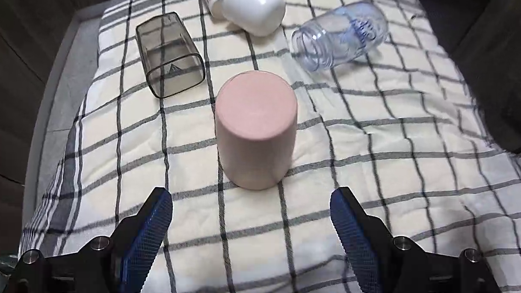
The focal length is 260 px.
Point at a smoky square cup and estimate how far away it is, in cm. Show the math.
Position in the image: (168, 55)
Edges: (142, 65), (194, 43)
Apparent size = sqrt((194 - 142)^2 + (65 - 43)^2) = 56 px
Real size ≈ 6.2 cm
Distance = focal length * real size / apparent size = 260 * 6.2 / 56 = 28.8 cm
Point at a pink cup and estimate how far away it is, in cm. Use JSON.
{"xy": [255, 129], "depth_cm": 17.4}
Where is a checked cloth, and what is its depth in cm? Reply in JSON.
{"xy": [382, 140], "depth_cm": 28.1}
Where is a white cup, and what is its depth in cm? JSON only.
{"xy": [254, 11], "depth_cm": 30.7}
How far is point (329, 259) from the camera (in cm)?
22.8
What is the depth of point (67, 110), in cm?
86.7
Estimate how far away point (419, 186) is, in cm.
25.6
